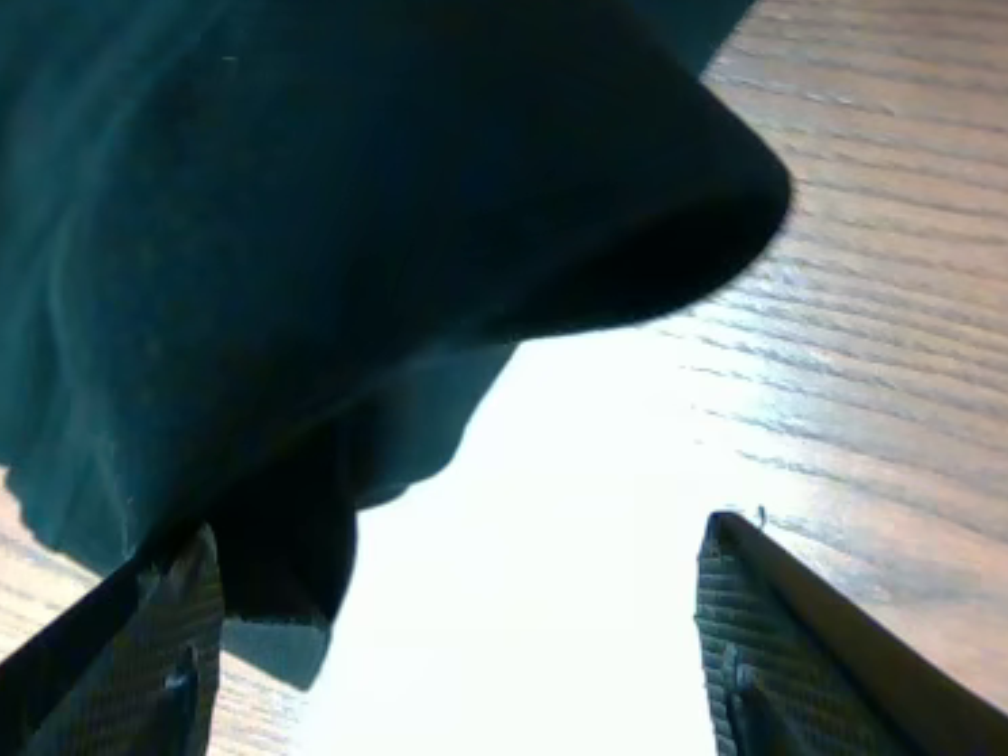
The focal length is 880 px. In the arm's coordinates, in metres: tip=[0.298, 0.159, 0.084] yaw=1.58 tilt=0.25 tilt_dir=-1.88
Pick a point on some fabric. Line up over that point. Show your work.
Fabric: at (126, 6)
Where the gripper would land: (564, 276)
Offset right in the picture ≈ -0.063 m
Offset up in the picture ≈ 0.057 m
Picture right, in the arm's axes = (cos(yaw), sin(yaw)) = (cos(1.58), sin(1.58)) = (-0.009, 1.000)
Picture up, in the arm's axes = (-sin(yaw), cos(yaw)) = (-1.000, -0.009)
Move = offset right * picture right + offset up * picture up = -0.063 * (-0.009, 1.000) + 0.057 * (-1.000, -0.009) = (-0.056, -0.064) m
Target = tip + move = (0.298, 0.159) + (-0.056, -0.064) = (0.242, 0.095) m
Distance to move = sqrt((-0.056)^2 + (-0.064)^2) = 0.085 m
Lined up to begin with (within 0.02 m)? 0.085 >= 0.02, so no
